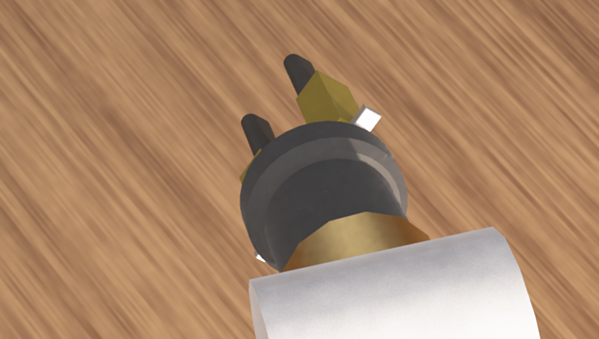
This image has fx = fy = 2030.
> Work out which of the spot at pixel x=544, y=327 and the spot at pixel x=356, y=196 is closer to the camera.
The spot at pixel x=356, y=196
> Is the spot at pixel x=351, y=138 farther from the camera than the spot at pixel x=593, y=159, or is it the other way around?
The spot at pixel x=593, y=159
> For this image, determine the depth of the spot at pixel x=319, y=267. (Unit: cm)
Around 90.8 centimeters
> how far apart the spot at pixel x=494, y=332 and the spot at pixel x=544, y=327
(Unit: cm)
Around 48.8 centimeters
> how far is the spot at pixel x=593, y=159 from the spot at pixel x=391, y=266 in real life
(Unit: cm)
Around 54.5 centimeters
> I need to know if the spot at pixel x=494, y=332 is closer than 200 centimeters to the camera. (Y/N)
Y
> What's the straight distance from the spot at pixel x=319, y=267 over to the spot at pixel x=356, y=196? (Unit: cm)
Around 7.9 centimeters
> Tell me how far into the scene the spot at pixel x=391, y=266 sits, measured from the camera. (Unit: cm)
Around 89.1 centimeters
